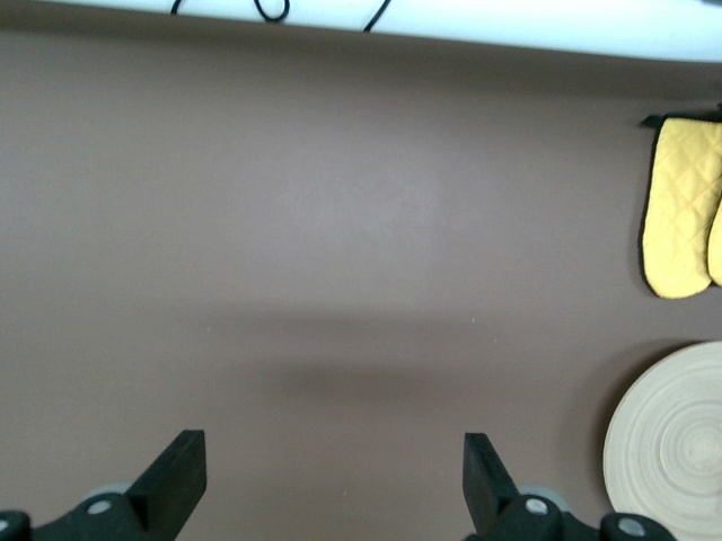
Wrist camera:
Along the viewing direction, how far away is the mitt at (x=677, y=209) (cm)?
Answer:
54.1 cm
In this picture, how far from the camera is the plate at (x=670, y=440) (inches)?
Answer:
21.9 in
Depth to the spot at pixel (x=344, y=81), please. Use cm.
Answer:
54.2 cm
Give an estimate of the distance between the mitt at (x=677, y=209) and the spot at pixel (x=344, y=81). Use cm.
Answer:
44.5 cm
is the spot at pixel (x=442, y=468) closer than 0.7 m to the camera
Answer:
yes
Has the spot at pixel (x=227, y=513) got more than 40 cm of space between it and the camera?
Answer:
yes
